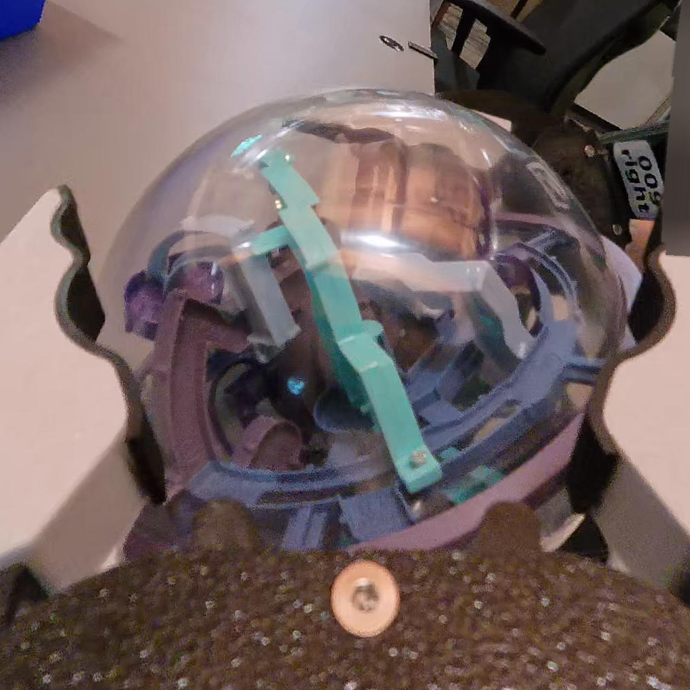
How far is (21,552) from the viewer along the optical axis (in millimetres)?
65

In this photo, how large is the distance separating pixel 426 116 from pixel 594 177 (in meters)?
0.133

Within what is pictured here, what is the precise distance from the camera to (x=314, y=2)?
2.005ft

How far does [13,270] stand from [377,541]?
8.7 cm

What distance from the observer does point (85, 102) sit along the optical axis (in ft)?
1.023

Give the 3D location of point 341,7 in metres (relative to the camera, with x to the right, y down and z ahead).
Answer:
(-0.005, -0.453, 0.648)

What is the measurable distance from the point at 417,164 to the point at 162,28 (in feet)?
1.243

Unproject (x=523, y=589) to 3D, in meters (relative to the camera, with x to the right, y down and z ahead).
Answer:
(0.017, 0.021, 0.056)

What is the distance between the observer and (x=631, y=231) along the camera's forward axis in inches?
10.04

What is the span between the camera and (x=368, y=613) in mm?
60

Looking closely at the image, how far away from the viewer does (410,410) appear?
0.120m

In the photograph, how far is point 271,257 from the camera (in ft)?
0.421

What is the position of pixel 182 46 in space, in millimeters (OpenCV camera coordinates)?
(-132, -242, 402)

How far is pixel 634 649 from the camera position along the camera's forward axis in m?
0.053

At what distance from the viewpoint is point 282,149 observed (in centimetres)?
14.3
